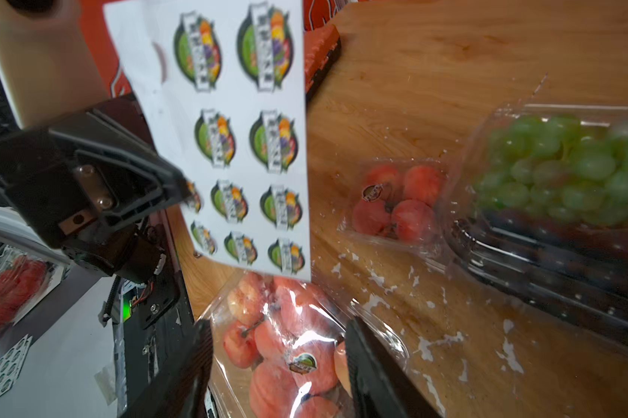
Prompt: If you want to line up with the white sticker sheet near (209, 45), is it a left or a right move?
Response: Confirmed: left.

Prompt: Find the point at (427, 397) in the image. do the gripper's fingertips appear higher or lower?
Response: In the image, the gripper's fingertips appear higher than the point at (427, 397).

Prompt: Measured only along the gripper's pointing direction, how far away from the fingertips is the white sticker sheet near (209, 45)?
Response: Looks like 4.2 centimeters.

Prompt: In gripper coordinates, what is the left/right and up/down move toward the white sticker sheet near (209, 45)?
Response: Move the gripper 2.7 centimeters left and 9.0 centimeters up.

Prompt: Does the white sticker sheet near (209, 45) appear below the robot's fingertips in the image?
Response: No.

